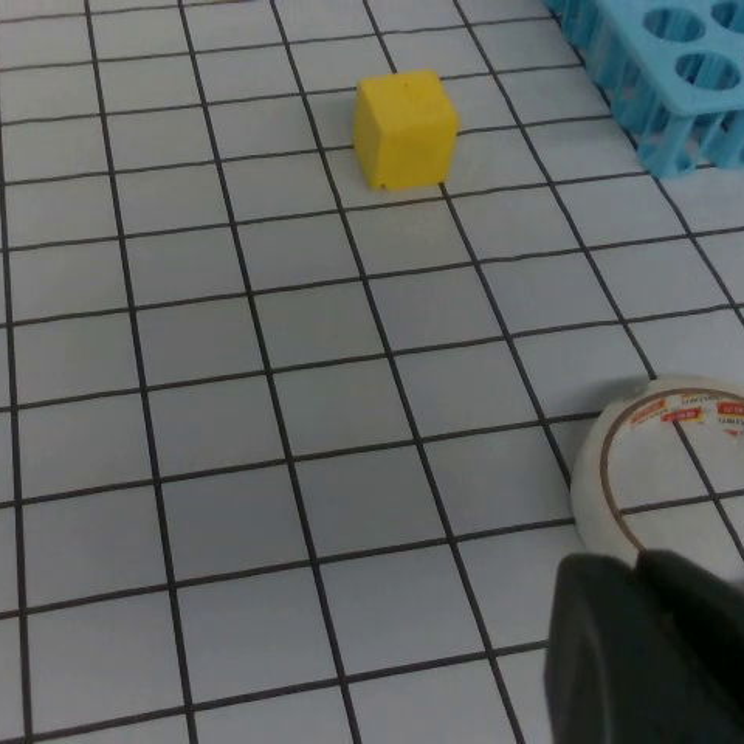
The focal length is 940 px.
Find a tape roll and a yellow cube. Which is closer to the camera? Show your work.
Tape roll: at (630, 456), depth ~ 36.2 cm
Yellow cube: at (406, 123), depth ~ 42.4 cm
Depths: 36.2 < 42.4
Closer: tape roll
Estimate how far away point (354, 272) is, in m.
0.421
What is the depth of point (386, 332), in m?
0.400
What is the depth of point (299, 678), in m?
0.310
